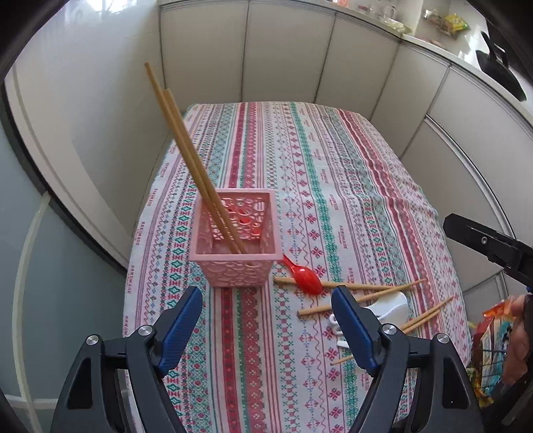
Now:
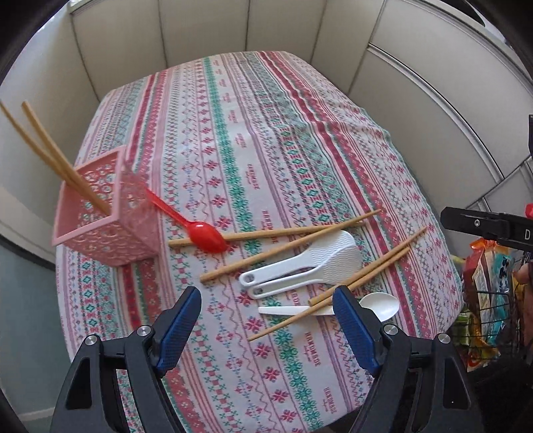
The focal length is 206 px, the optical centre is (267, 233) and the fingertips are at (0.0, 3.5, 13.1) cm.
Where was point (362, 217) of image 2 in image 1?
[412, 283]
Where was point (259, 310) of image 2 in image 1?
[337, 343]
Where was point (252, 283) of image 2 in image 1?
[337, 322]
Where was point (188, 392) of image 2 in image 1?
[264, 405]
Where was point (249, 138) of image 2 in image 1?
[339, 202]
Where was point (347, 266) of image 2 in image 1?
[398, 319]
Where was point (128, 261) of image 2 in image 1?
[232, 285]
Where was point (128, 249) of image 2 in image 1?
[246, 277]
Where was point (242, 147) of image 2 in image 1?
[334, 208]
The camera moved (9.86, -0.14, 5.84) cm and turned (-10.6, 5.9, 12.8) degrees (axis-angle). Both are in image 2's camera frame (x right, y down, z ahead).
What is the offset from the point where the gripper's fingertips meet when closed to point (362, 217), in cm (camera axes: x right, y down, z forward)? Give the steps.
In image 1: (412, 283)
Lens distortion: too large to triangulate
Depth by eye ≈ 24.3 cm
Right of the camera ≈ 12.1 cm
Down from the camera ≈ -2.2 cm
From the fingertips = (right, down, depth) − fingertips = (12.1, -2.2, 24.3) − (0.0, 3.5, 13.1) = (12.1, -5.7, 11.2) cm
Would closing now pinch that exact spot? no
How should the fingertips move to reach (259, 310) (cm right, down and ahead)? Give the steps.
In image 1: (337, 343)
Lens distortion: too large to triangulate
Depth by eye ≈ 19.8 cm
Right of the camera ≈ -0.9 cm
Down from the camera ≈ 7.7 cm
From the fingertips = (right, down, depth) − fingertips = (-0.9, 7.7, 19.8) − (0.0, 3.5, 13.1) = (-0.9, 4.2, 6.7) cm
Would closing now pinch that exact spot? no
